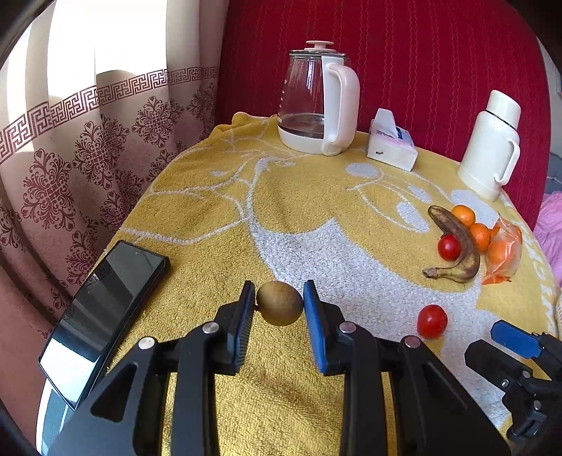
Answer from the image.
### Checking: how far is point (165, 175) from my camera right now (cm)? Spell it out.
twenty-six centimetres

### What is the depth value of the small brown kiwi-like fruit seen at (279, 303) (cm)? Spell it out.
eleven centimetres

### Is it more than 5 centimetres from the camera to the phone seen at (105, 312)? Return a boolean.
true

